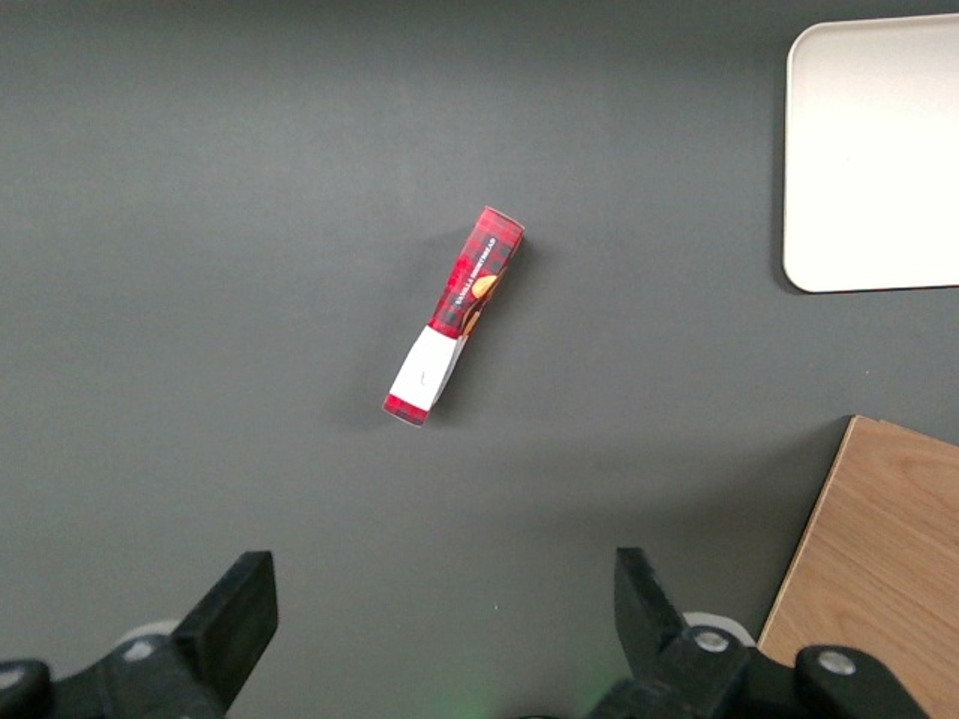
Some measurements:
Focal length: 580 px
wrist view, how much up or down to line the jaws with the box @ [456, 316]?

up: 3.7 centimetres

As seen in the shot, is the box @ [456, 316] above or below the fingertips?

above

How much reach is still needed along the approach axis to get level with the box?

37.4 centimetres

